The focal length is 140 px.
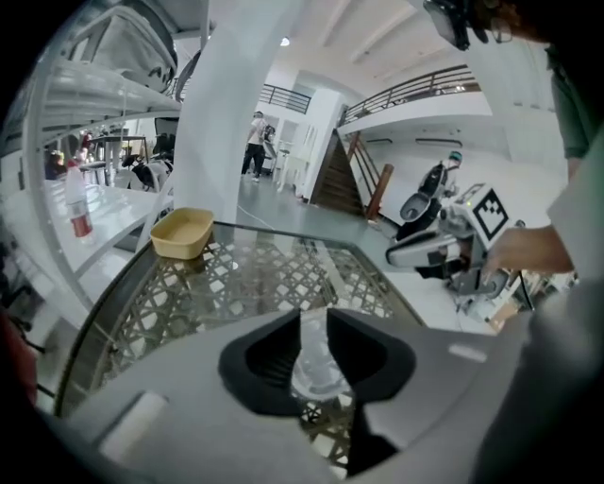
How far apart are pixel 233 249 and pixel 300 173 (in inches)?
111.13

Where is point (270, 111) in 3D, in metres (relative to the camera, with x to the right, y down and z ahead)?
(-1.357, -4.749, 4.044)

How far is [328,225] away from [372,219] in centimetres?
173.9

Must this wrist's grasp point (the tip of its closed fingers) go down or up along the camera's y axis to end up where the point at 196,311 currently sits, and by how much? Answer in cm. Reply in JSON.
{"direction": "down", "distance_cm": 5.1}

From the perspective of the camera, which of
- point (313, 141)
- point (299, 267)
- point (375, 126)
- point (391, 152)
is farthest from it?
point (391, 152)

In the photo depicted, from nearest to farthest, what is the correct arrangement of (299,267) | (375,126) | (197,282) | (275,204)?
1. (197,282)
2. (299,267)
3. (275,204)
4. (375,126)

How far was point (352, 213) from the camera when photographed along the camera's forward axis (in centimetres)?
288.9

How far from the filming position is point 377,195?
2.836 metres

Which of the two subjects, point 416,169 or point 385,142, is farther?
point 385,142

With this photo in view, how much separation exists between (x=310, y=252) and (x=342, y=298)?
0.532 feet

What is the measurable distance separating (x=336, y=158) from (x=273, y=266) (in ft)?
13.671

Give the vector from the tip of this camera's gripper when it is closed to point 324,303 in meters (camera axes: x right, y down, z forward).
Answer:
(0.025, 0.072, 0.163)

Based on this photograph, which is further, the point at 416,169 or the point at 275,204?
the point at 416,169

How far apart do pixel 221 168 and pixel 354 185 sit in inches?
138.66

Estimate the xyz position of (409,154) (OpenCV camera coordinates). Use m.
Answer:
(2.763, -2.372, 3.057)

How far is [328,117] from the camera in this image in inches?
78.33

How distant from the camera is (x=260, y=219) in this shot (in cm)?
137.1

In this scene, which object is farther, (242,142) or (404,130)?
(404,130)

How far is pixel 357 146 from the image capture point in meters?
3.796

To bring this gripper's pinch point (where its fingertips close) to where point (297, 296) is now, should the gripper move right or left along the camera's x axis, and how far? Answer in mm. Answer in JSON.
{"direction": "left", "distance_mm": 28}

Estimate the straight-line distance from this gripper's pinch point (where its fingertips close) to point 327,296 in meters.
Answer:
0.199

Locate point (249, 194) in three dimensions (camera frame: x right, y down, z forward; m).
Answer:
(-0.878, -0.716, 2.018)

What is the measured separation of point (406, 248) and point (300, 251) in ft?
0.886

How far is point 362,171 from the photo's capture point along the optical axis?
3447 millimetres

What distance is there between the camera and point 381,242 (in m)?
1.962

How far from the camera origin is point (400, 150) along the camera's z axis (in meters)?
3.290

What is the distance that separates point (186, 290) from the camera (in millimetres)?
189
